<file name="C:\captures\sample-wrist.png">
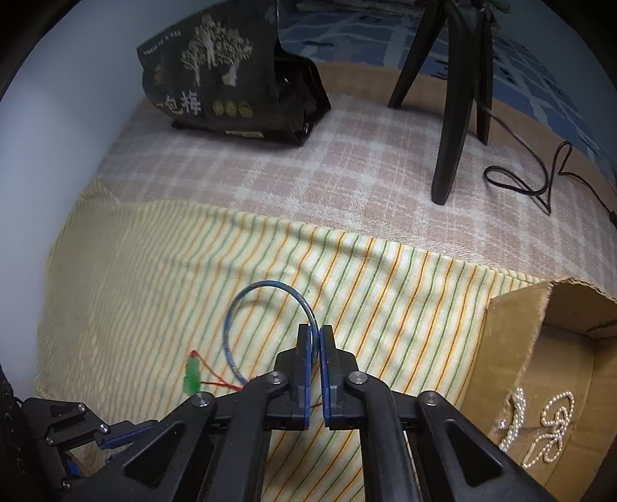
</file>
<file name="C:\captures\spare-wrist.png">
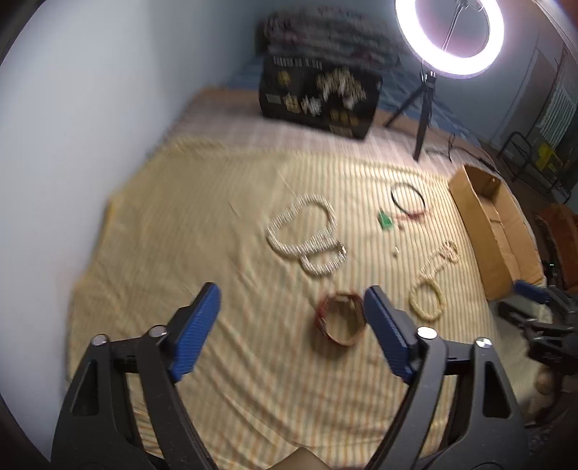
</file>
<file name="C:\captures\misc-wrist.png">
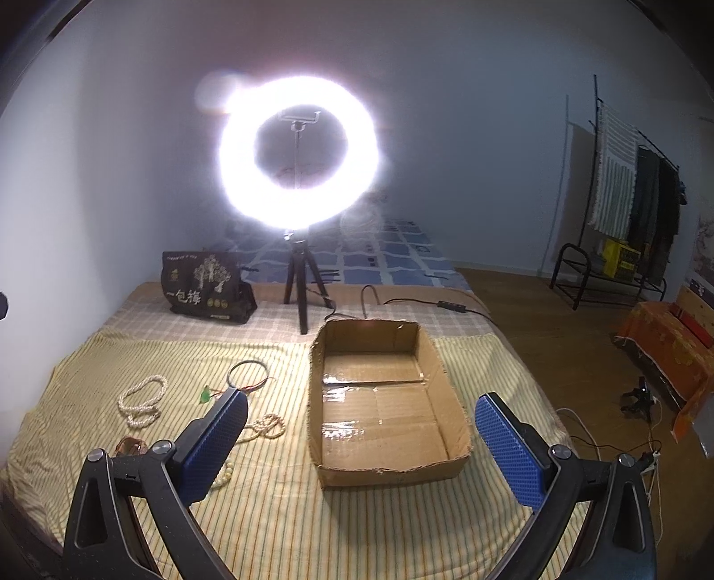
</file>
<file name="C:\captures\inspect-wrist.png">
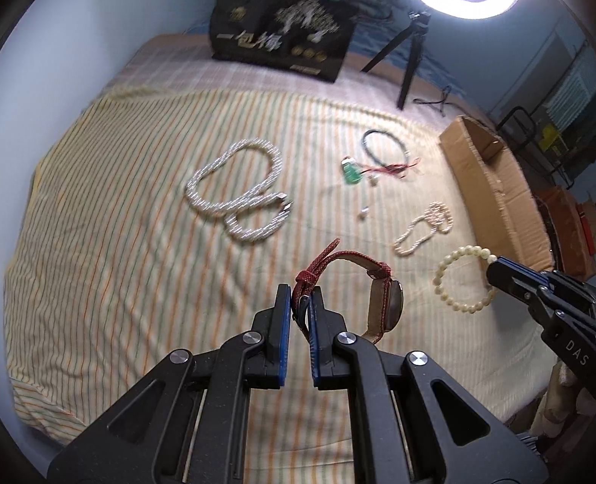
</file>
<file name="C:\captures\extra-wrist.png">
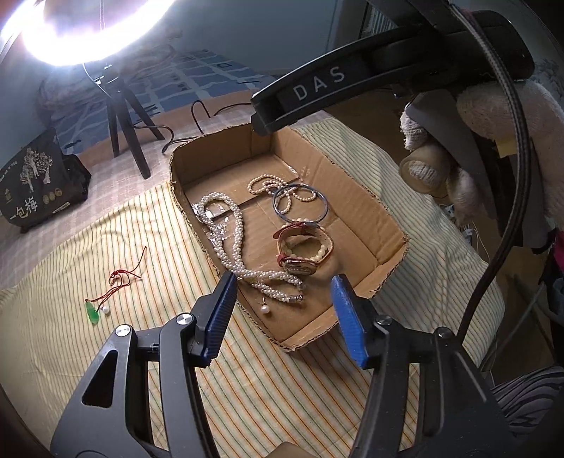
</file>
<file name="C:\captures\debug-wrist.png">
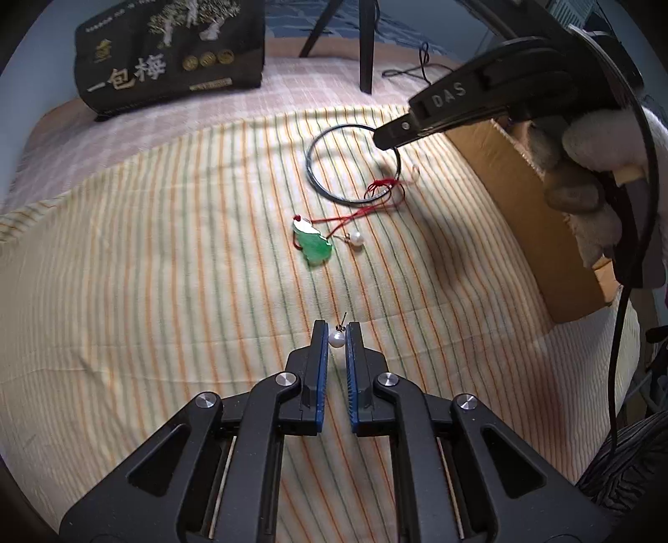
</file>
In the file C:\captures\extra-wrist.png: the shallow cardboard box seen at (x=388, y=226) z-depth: 22.2 cm.
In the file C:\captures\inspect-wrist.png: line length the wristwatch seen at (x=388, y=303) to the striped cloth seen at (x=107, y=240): 23.3 cm.
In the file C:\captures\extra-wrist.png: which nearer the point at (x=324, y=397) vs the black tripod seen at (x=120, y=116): The point at (x=324, y=397).
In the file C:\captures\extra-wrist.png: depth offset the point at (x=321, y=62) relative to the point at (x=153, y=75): -62.9 cm.
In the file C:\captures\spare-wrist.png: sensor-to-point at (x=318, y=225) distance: 29.1 cm.
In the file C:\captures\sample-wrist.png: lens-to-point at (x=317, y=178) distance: 18.0 cm.
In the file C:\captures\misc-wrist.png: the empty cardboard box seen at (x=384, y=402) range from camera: 38.0 cm.
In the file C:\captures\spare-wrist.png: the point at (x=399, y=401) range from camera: 17.2 cm.
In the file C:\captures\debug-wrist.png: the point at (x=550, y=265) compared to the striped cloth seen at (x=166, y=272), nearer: The striped cloth seen at (x=166, y=272).
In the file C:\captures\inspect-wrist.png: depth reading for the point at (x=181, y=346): 15.3 cm.
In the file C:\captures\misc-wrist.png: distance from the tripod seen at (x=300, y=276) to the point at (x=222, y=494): 40.5 cm.
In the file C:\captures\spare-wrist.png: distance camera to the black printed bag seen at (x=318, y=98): 38.1 cm.
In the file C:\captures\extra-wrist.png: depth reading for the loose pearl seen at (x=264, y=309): 20.2 cm.
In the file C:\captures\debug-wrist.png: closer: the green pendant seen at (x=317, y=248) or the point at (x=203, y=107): The green pendant seen at (x=317, y=248).
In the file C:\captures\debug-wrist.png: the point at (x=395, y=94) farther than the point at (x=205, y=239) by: 11.9 cm.
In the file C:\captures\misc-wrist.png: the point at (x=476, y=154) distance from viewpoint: 149.0 cm.
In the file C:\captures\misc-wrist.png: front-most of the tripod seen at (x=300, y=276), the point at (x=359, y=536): The point at (x=359, y=536).
